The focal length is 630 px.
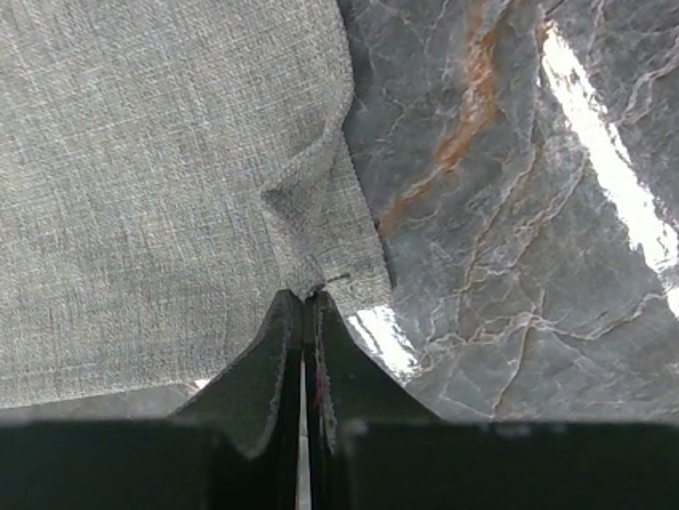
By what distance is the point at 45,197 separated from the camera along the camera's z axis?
18.1 centimetres

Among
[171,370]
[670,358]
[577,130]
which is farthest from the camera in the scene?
[171,370]

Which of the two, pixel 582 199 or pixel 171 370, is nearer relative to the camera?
pixel 582 199

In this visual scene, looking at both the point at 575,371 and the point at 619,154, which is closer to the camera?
the point at 619,154

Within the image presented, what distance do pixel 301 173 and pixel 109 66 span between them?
0.06 m

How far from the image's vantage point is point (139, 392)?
0.21m

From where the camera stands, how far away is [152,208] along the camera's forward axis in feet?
0.58

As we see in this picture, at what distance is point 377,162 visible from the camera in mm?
159

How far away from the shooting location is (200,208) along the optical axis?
174 mm

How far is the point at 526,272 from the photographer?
6.46 inches

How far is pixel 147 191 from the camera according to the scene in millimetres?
175

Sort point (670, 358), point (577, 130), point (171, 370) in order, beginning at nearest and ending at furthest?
1. point (577, 130)
2. point (670, 358)
3. point (171, 370)

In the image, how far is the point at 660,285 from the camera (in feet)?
0.52

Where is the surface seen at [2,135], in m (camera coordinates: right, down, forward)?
(-0.098, -0.035, 0.175)

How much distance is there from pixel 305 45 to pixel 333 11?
11 mm

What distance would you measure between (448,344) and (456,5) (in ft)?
0.30

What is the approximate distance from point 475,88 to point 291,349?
79mm

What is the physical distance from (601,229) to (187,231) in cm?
11.0

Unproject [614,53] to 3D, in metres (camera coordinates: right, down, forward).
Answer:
(0.061, -0.045, 0.137)

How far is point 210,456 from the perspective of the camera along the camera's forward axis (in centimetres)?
3.7

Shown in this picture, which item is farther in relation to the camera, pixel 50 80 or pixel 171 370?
pixel 171 370

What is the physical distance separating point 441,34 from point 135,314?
0.396 ft

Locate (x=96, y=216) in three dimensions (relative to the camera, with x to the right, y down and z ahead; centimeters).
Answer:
(-7.1, -1.1, 18.0)
